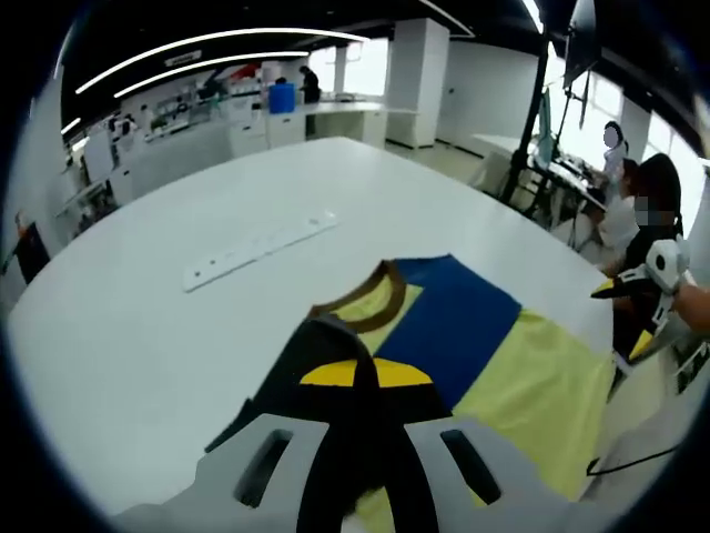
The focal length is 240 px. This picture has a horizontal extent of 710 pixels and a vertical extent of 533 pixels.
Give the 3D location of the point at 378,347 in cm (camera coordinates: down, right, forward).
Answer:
(9.3, 1.6, 24.8)

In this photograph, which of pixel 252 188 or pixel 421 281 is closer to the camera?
pixel 421 281

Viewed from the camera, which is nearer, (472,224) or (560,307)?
(560,307)

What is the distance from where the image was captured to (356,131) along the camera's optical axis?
265.6 cm

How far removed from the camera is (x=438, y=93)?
3215mm

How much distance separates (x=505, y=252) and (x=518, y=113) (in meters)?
4.313

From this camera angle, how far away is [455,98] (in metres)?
3.507

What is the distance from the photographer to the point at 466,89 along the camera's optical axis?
3254mm

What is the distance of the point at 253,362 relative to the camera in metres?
0.224

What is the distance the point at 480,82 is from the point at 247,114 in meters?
3.985

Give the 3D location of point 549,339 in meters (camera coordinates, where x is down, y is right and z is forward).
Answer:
(0.114, 0.275, 0.255)

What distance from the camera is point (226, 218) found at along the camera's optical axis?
1.395ft

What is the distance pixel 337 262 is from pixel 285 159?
1.760ft

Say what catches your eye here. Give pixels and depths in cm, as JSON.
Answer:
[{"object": "brown collar", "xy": [371, 295], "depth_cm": 30.3}, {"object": "sleeve", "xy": [291, 360], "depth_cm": 22.8}, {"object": "white strip", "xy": [261, 250], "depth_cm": 36.0}]

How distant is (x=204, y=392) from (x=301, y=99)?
12.537 feet

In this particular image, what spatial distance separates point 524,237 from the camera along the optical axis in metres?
0.455

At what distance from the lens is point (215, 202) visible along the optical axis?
0.474m
